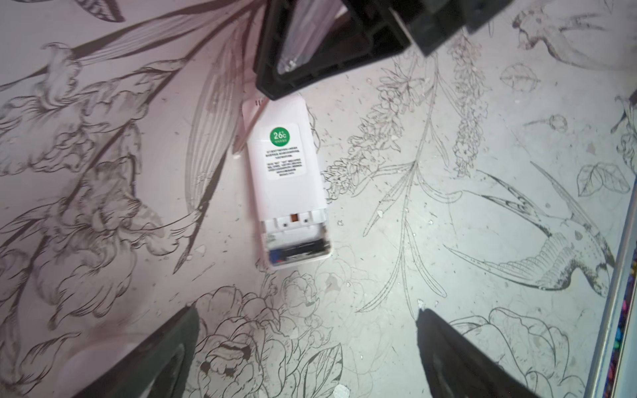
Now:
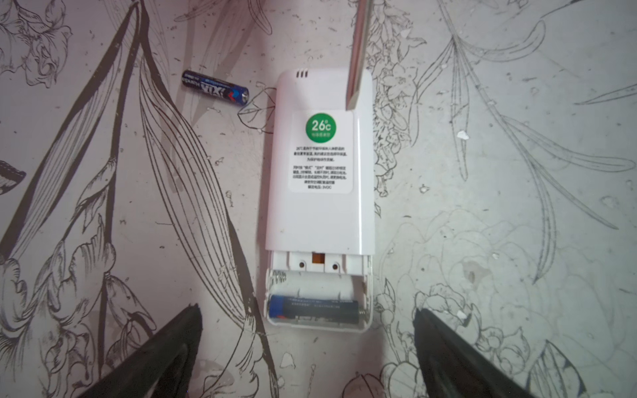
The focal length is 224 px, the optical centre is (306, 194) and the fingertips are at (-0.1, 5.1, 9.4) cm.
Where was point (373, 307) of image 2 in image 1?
[268, 259]
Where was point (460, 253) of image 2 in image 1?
[332, 269]
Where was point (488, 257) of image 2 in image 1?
[344, 282]
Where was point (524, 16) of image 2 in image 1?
[455, 182]
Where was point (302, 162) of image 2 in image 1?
[272, 160]
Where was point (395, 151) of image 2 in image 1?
[341, 192]
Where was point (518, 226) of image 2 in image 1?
[370, 279]
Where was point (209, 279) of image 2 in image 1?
[191, 173]
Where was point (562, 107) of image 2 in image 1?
[436, 241]
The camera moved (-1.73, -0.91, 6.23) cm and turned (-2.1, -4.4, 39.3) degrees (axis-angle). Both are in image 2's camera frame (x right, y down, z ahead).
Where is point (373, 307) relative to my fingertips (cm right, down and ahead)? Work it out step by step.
Same point in image 1: (268, 259)
Lens distortion: small
Corrected for the turn = (268, 259) rotated by (2.1, 4.4, -39.3) degrees = (331, 254)
Shift in y = 254 - 307 = -53 px
Pixels from centre = 254 - 194 = 60 px
Depth = (focal length * move down - pixels from centre * move ahead) / shift = (224 * (-0.91) - 60 * 6.23) / (-53) = (-203.84 - 373.8) / (-53) = -577.64 / (-53) = 10.9 cm
Right of the camera ≈ 3.3 cm
Down from the camera ≈ 5.2 cm
From the fingertips = (right, down, depth) - fingertips = (3.3, 5.2, 10.9) - (-0.1, 5.1, 9.4) = (3.4, 0.1, 1.5) cm
Would the fingertips close on that exact spot? maybe
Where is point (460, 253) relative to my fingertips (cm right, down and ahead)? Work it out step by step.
Same point in image 1: (332, 269)
Lens distortion: small, but non-square pixels can throw off triangulation
Depth by eye ≈ 11.6 cm
Right of the camera ≈ 8.0 cm
Down from the camera ≈ 2.9 cm
From the fingertips = (right, down, depth) - fingertips = (8.0, 2.9, 11.6) - (-0.1, 5.1, 9.4) = (8.1, -2.2, 2.2) cm
Would the fingertips close on that exact spot? no
